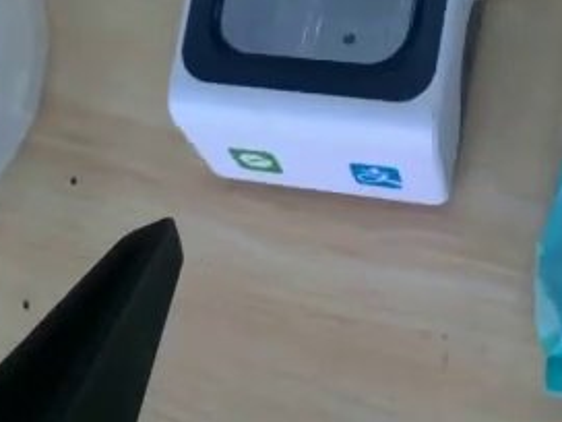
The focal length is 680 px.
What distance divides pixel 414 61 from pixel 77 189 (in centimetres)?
16.8

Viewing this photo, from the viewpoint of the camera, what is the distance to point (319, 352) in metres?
0.26

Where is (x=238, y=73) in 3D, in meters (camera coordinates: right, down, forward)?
(-0.012, -0.045, 0.231)

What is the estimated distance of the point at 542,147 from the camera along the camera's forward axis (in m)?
0.26

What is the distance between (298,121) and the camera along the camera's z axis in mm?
221

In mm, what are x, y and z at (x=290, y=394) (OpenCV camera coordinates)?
(4, 71, 260)

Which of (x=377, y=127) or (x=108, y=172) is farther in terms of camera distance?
(x=108, y=172)

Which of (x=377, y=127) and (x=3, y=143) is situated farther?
(x=3, y=143)

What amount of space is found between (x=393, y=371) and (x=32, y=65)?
0.679ft

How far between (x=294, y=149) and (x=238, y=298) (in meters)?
0.07

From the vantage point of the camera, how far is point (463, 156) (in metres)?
0.27

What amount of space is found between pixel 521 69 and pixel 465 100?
0.093 ft

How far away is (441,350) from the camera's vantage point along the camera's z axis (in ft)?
0.81

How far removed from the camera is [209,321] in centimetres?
27.8

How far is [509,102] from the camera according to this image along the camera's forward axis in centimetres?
27.1

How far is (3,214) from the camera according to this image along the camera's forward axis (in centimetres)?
32.3

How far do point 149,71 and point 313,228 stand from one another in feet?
0.35

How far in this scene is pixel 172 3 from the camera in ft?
1.08

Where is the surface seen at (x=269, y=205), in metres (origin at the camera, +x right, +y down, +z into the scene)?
(-0.003, -0.002, 0.285)
